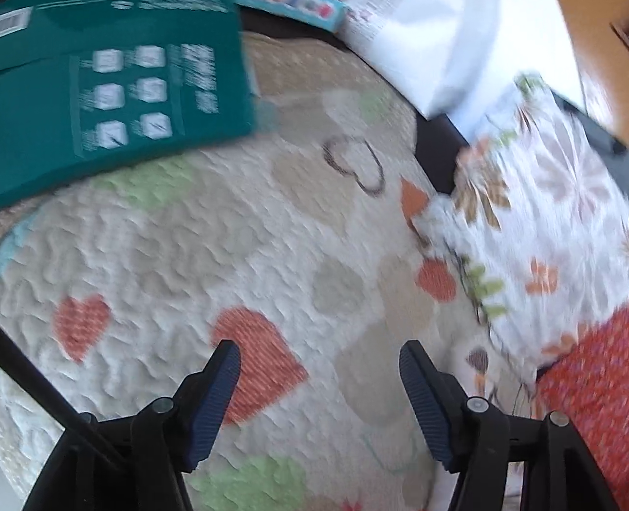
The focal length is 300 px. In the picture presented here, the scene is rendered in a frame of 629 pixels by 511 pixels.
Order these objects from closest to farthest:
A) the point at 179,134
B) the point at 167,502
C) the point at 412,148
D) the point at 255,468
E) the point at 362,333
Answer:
the point at 167,502 → the point at 255,468 → the point at 179,134 → the point at 362,333 → the point at 412,148

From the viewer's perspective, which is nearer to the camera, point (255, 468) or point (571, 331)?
point (255, 468)

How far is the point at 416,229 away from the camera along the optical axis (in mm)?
420

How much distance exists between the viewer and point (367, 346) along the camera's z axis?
0.957 ft

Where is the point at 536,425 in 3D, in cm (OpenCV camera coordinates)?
(6.7, 5.0, 6.0)

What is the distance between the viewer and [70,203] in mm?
168

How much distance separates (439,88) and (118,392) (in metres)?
0.617

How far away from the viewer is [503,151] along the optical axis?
0.417 meters

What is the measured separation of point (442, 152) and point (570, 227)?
0.932ft

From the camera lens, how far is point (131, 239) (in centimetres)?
19.1

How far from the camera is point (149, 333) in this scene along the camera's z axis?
17.7cm

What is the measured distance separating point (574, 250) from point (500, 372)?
9.78 inches

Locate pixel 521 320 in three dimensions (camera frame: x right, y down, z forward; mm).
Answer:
(354, 109, 414)

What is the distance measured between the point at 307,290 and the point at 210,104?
19.8 cm

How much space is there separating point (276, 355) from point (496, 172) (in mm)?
445

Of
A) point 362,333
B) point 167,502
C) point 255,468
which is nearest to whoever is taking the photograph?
point 167,502

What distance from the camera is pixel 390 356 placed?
30.8 centimetres

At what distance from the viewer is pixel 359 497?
0.674 ft

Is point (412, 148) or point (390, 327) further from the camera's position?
point (412, 148)

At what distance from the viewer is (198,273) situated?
0.712 ft

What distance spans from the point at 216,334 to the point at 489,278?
1.376 feet

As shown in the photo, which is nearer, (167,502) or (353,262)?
(167,502)

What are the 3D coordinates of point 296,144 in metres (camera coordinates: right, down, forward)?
(-0.022, -0.136, 0.348)
